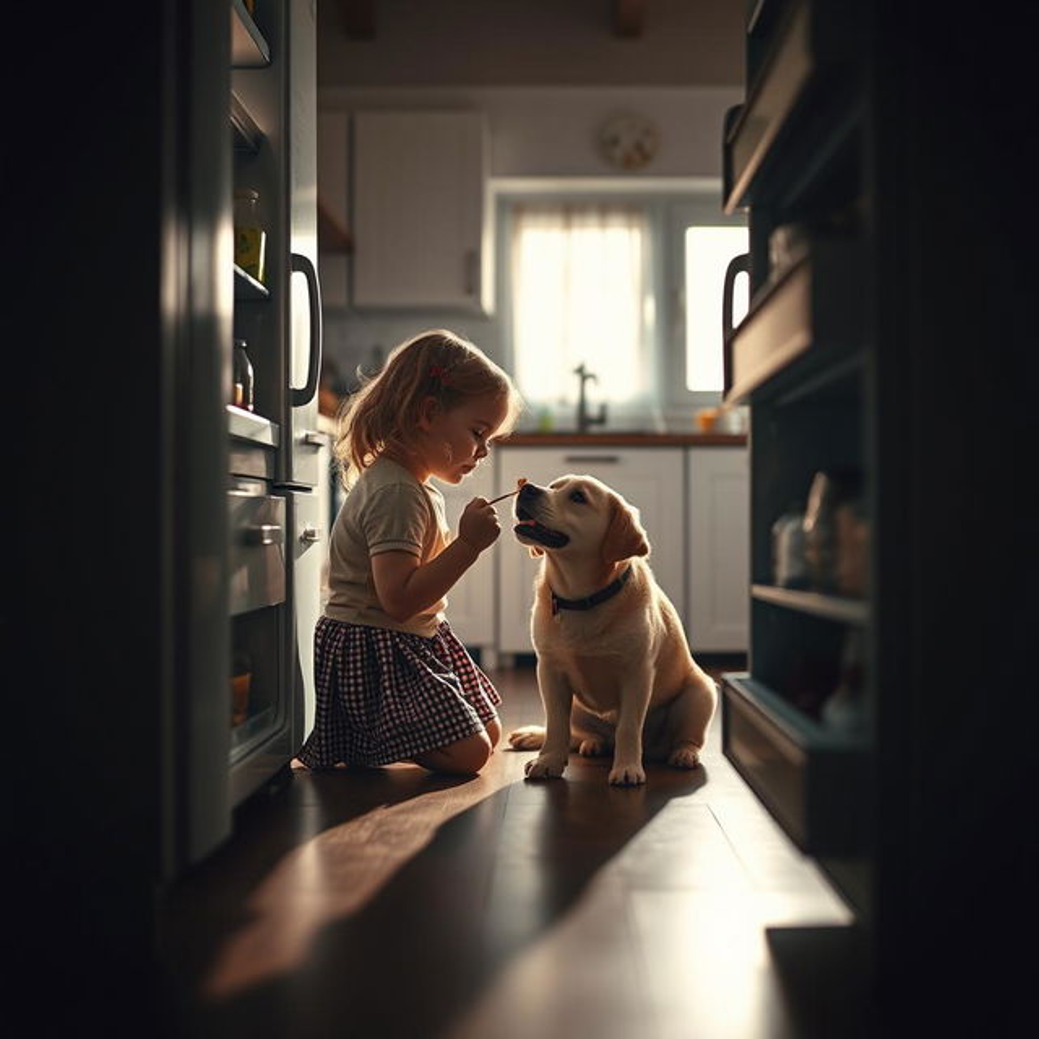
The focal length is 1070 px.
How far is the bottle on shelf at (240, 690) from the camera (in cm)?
196.0
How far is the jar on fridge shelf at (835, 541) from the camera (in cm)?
138.0
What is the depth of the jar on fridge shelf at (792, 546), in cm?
154.4
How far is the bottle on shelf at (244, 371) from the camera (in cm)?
201.0
